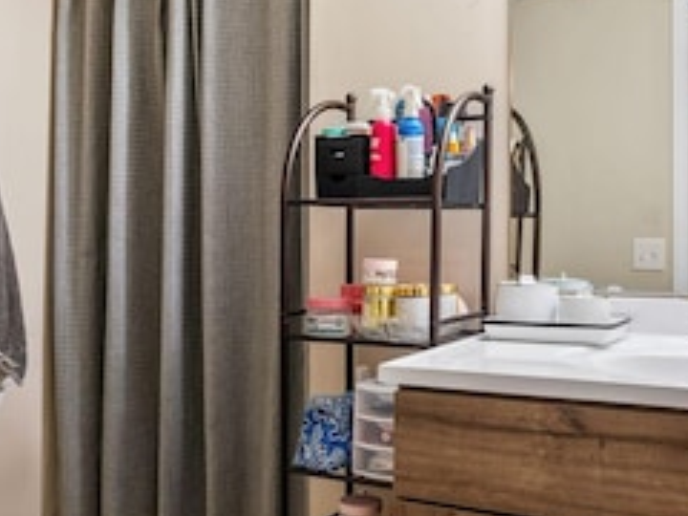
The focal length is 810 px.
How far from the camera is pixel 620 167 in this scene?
1716 millimetres

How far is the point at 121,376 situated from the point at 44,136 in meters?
0.79

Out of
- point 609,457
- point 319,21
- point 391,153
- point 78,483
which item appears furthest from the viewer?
point 78,483

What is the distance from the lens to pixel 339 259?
213 centimetres

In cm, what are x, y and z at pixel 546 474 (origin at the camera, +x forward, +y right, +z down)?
(119, 30, 32)

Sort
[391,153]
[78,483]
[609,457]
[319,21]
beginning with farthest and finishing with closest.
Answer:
1. [78,483]
2. [319,21]
3. [391,153]
4. [609,457]

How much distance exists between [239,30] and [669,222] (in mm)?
1300

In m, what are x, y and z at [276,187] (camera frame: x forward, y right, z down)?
(2.26, -0.18, -0.20)

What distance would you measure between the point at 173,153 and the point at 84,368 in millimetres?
721

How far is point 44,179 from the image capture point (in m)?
2.59

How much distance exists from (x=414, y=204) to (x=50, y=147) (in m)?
1.40

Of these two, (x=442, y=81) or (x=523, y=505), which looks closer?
(x=523, y=505)

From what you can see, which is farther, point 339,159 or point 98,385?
point 98,385

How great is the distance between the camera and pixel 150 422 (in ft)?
8.24

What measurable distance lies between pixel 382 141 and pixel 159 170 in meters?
0.97

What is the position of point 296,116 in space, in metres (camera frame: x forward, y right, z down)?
(2.25, -0.12, -0.39)

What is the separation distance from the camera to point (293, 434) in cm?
221

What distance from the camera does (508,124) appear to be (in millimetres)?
1839

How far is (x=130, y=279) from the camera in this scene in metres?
2.47

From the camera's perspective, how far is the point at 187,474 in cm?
242

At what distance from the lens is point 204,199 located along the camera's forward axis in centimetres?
231

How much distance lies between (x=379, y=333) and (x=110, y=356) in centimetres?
104

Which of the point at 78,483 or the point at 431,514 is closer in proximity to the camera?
the point at 431,514
